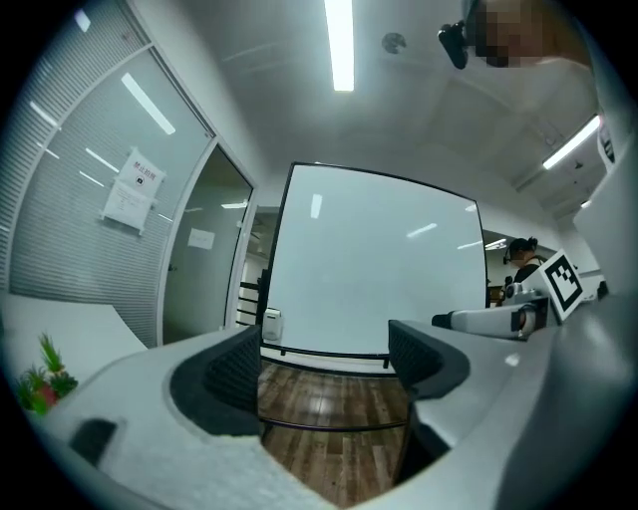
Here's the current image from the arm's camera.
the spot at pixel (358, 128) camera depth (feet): 5.9
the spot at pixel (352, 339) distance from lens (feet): 1.8
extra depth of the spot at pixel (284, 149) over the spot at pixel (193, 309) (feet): 3.3
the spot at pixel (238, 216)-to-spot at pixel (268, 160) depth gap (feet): 1.1
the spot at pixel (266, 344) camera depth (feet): 1.8
